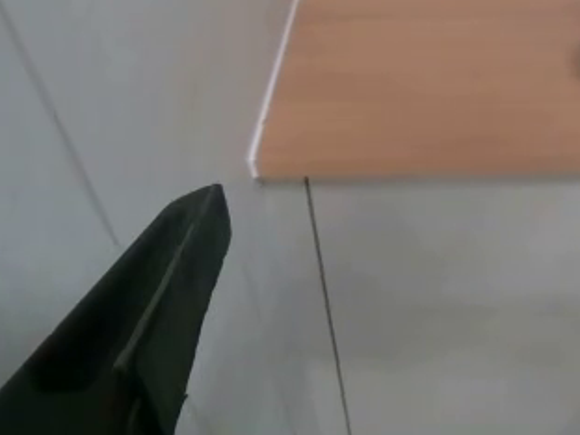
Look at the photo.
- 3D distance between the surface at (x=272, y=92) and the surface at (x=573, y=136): 22.4 centimetres
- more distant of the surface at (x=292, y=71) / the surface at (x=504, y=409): The surface at (x=504, y=409)
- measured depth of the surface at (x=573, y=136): 39.2 centimetres
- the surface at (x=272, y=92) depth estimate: 47.0 centimetres
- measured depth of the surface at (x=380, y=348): 58.4 centimetres
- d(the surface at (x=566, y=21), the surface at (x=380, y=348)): 34.8 centimetres
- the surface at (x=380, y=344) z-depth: 57.8 centimetres
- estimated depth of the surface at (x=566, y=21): 49.8 centimetres
